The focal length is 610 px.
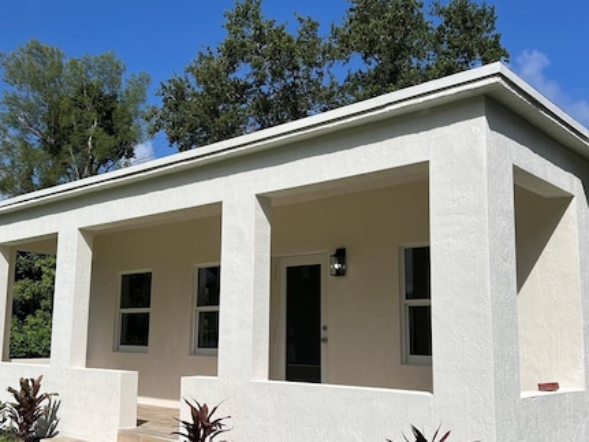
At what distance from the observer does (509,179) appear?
4.99 meters

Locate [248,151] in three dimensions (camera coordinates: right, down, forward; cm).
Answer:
(-49, -73, 636)

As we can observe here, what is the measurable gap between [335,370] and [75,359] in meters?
3.50

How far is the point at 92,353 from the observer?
1073 cm

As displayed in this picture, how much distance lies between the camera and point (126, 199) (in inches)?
306

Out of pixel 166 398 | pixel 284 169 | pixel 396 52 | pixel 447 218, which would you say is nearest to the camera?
pixel 447 218

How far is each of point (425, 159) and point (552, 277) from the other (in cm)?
198

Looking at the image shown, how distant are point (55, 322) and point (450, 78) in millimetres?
6259

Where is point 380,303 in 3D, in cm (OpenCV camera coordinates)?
(104, 100, 742)

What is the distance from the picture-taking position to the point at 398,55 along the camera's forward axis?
22.4 metres

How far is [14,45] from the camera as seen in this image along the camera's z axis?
27.1 m

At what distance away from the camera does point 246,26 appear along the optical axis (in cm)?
2419

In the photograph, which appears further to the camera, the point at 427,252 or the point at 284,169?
the point at 427,252

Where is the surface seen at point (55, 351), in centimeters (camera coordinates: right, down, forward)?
(-334, 181, 820)

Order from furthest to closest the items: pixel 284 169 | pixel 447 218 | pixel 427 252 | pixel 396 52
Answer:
pixel 396 52, pixel 427 252, pixel 284 169, pixel 447 218

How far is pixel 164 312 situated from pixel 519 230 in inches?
224

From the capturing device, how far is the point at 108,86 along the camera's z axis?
2760 centimetres

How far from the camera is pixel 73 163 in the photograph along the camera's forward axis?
1019 inches

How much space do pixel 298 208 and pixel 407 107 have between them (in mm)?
3432

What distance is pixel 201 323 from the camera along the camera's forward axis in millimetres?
9409

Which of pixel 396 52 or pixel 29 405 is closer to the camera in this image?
pixel 29 405

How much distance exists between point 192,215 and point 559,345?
4.30 metres

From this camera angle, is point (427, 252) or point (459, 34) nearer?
point (427, 252)
